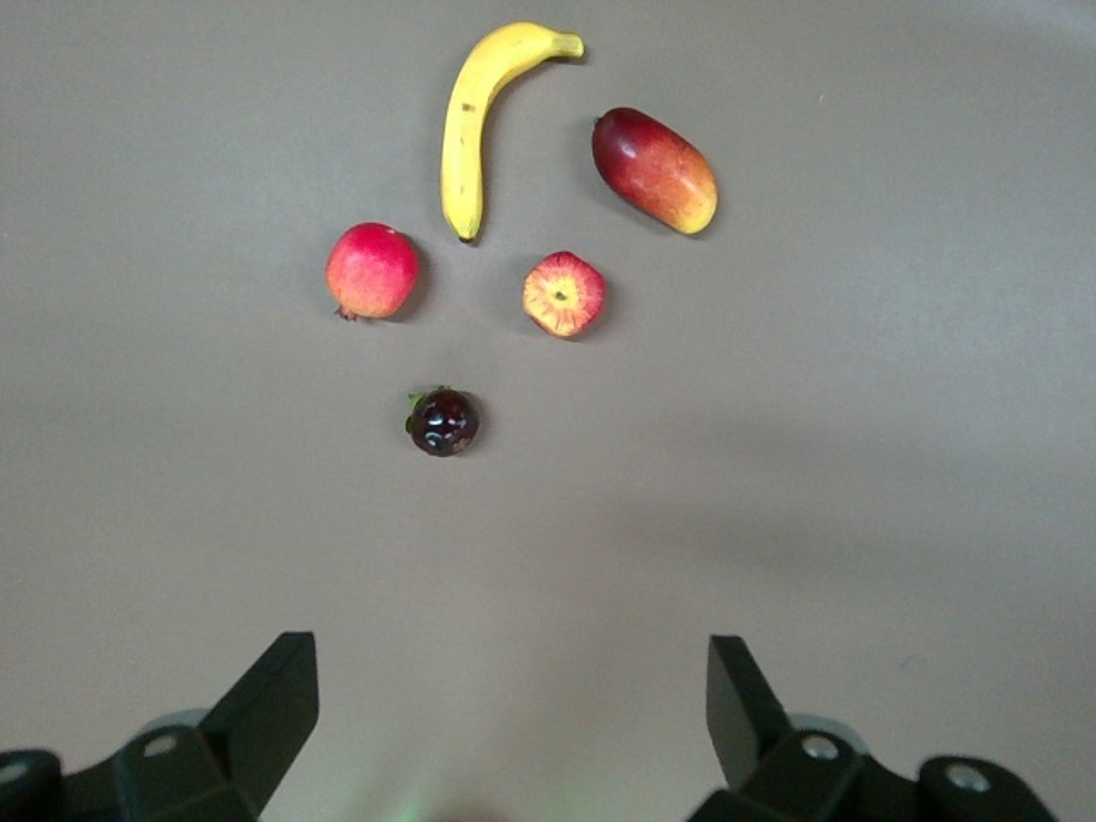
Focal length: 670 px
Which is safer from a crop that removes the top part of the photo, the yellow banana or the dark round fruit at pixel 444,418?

the dark round fruit

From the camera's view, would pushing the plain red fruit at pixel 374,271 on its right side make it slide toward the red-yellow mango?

no

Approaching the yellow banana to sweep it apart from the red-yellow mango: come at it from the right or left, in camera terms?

right

